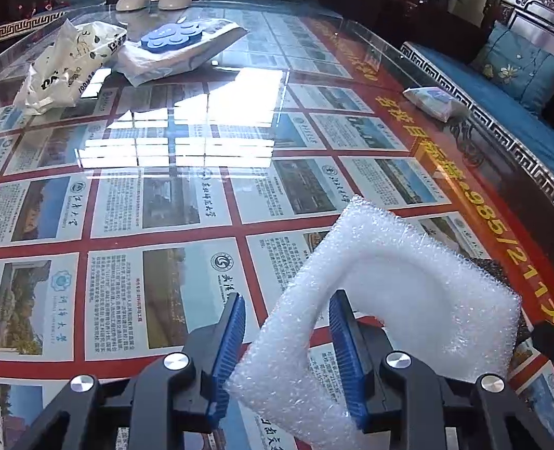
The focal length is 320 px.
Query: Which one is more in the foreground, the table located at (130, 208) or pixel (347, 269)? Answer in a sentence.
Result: Of pixel (347, 269) and the table located at (130, 208), the one nearer the lens is pixel (347, 269).
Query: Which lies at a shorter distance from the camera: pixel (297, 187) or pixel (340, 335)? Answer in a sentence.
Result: Between pixel (340, 335) and pixel (297, 187), the nearer to the camera turns out to be pixel (340, 335).
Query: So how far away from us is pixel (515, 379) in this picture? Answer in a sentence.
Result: The camera is separated from pixel (515, 379) by 6.2 inches.
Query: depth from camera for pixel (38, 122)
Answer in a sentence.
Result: The distance between the lens and pixel (38, 122) is 10.4 inches.
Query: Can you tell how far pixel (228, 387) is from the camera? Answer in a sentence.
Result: Pixel (228, 387) is at a depth of 3.2 inches.
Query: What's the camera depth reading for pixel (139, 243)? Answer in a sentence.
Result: Along the camera's viewing axis, pixel (139, 243) is 7.5 inches out.
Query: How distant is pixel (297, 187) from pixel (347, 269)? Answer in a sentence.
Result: From pixel (347, 269) to pixel (297, 187) it is 5.9 inches.
